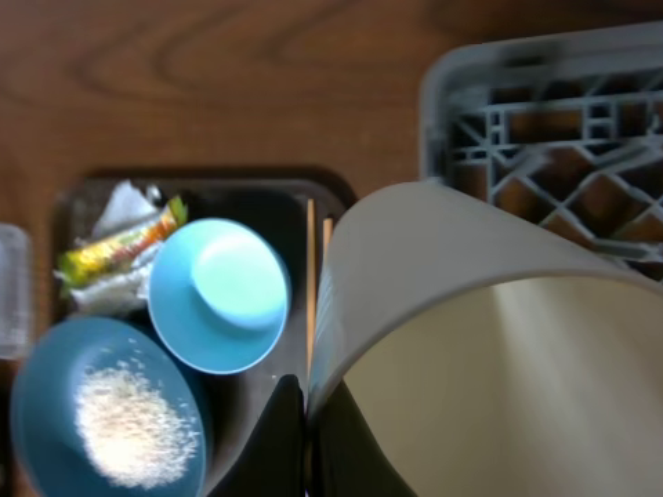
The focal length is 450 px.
gripper opening for the light-blue bowl at <220, 280> (mm) = 120
depth at the light-blue bowl at <220, 280> (mm) = 395
